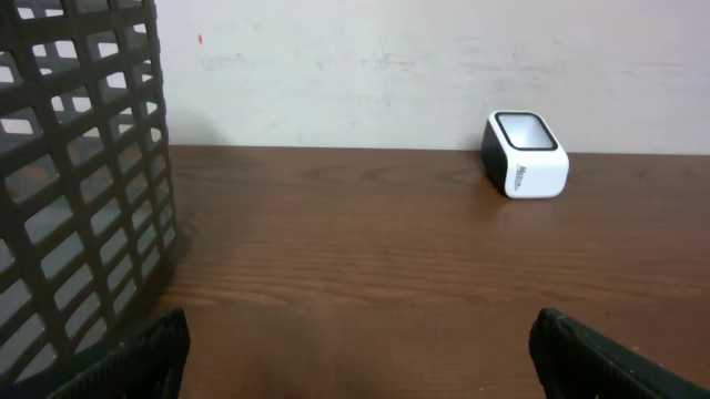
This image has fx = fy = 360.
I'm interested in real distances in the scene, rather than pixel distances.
**Question:** Tell me how far it is between the spot at pixel (605, 327) and the spot at pixel (118, 215).
**Answer:** roughly 39.3 cm

**Question:** Along the optical axis, what's the offset from the spot at pixel (118, 215) to the spot at pixel (351, 132)?
**Answer:** roughly 34.5 cm

**Question:** Range to the spot at pixel (605, 327)?
**Answer:** roughly 31.1 cm

**Question:** Give me the depth of the spot at pixel (326, 171).
**Answer:** roughly 53.8 cm

